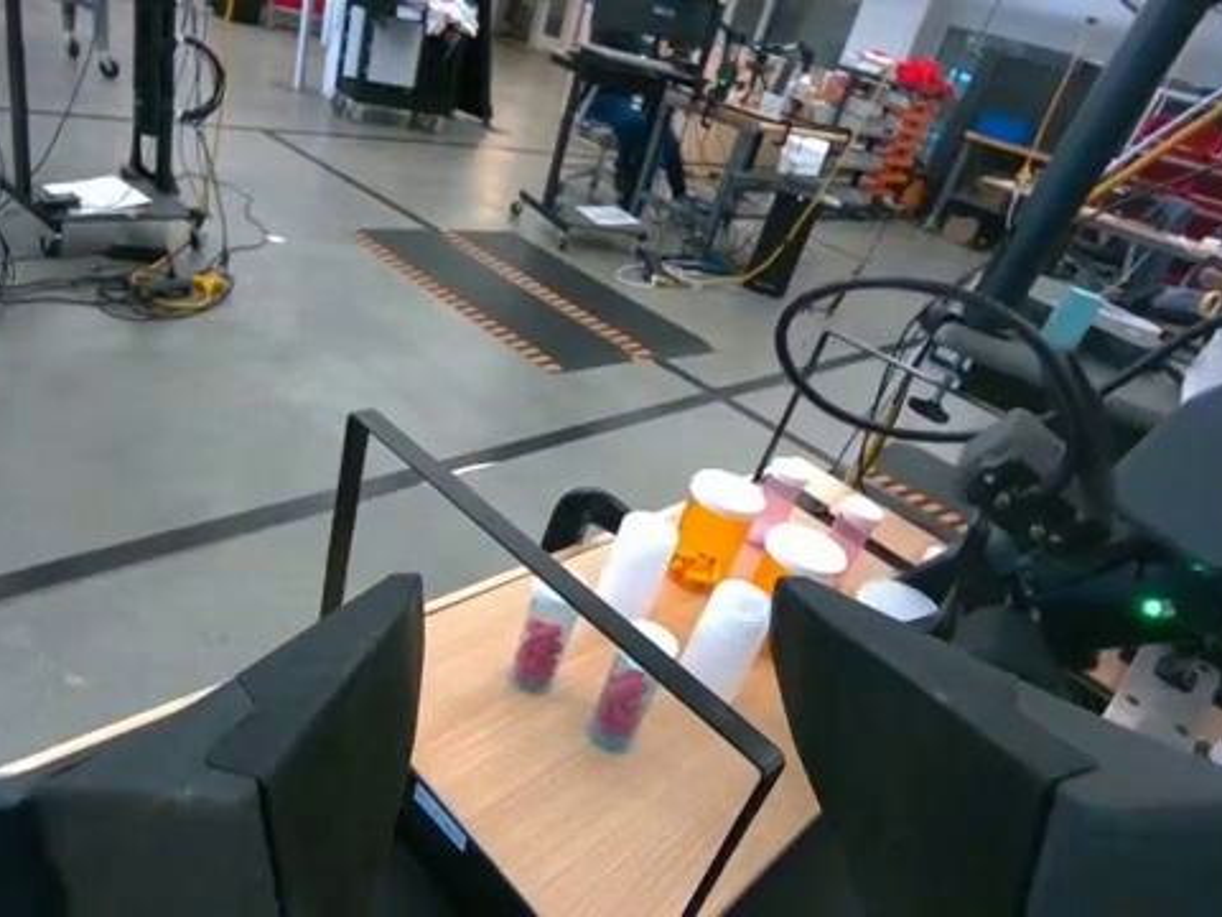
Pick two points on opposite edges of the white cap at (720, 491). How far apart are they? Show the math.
Physical size ≈ 4.5 cm
Edge pixels: (691, 481), (763, 506)
Size in pixels = √((763 - 691)² + (506 - 481)²) = 76 px
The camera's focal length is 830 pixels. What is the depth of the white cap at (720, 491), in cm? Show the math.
Depth = focal length · physical size / size in pixels = 830 · 4.5 / 76 = 49.1 cm
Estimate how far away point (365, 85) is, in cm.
520.4
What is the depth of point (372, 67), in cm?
517.1
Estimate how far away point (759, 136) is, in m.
4.427
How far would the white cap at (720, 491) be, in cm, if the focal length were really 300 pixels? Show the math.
Depth = focal length · physical size / size in pixels = 300 · 4.5 / 76 = 17.8 cm
